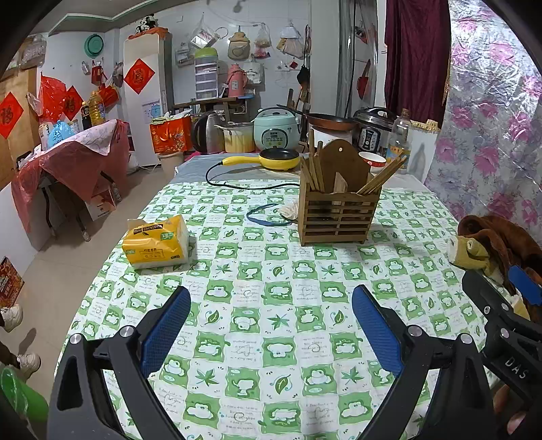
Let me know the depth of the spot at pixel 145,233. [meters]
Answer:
0.325
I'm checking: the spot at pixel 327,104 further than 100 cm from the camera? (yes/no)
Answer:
Yes
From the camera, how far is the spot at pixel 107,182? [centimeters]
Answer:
139.5
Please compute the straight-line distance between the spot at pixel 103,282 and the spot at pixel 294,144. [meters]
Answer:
0.896
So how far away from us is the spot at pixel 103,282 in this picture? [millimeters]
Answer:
305
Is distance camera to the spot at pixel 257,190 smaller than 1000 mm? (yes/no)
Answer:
Yes
